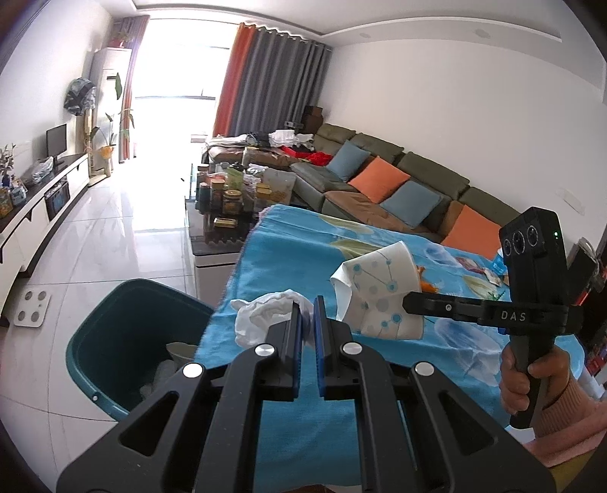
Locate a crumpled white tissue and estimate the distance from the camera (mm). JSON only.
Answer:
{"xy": [262, 315], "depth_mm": 122}

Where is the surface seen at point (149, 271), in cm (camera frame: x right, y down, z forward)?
(-93.9, 16.1, 116.7)

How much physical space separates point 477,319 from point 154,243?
1724 millimetres

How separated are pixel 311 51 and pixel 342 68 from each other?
65.2 cm

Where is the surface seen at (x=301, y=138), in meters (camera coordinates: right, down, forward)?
(-0.074, -1.455, 2.998)

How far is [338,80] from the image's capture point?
2.966 metres

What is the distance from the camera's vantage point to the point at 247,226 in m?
1.026

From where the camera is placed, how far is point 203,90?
9.457 feet

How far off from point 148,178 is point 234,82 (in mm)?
1882

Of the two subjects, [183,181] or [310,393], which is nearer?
[310,393]

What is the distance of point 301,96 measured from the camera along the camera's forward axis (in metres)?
3.342

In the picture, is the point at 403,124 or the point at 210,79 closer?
the point at 403,124

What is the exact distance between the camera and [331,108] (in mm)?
3188

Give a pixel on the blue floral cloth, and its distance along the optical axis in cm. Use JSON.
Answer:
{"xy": [288, 250], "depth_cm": 34.7}

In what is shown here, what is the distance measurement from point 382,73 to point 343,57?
1.044m

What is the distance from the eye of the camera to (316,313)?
0.356 feet

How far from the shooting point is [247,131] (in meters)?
3.322

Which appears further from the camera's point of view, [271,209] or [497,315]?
[271,209]

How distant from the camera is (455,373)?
0.222 m
